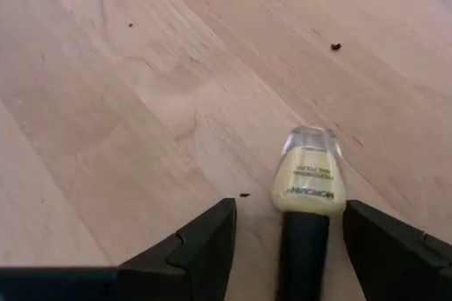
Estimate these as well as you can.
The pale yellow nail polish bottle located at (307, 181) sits 2.0 cm from the gripper's fingertips.
